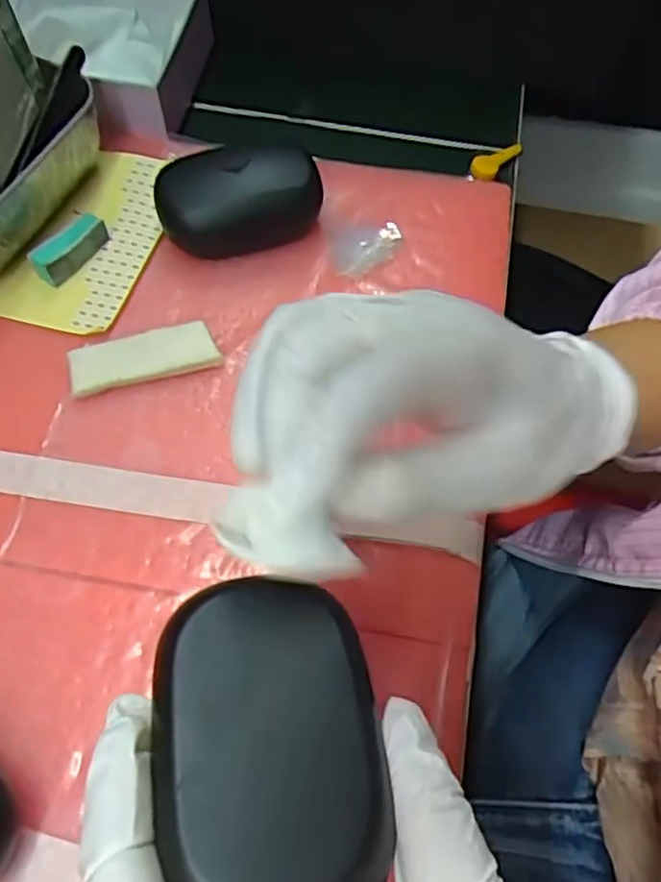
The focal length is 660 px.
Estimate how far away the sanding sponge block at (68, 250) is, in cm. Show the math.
Edges: (36, 273), (105, 224)
True size ≈ 4.3 cm
Size in pixels = sqrt((105 - 36)^2 + (273 - 224)^2) = 85 px
Depth = focal length * true size / size in pixels = 660 * 4.3 / 85 = 33.4 cm
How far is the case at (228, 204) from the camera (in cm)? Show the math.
Edges: (157, 216), (321, 183)
True size ≈ 8.7 cm
Size in pixels = sqrt((321 - 157)^2 + (216 - 183)^2) = 167 px
Depth = focal length * true size / size in pixels = 660 * 8.7 / 167 = 34.4 cm
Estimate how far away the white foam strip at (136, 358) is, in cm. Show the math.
Edges: (69, 375), (214, 342)
True size ≈ 7.2 cm
Size in pixels = sqrt((214 - 69)^2 + (375 - 342)^2) = 149 px
Depth = focal length * true size / size in pixels = 660 * 7.2 / 149 = 31.9 cm
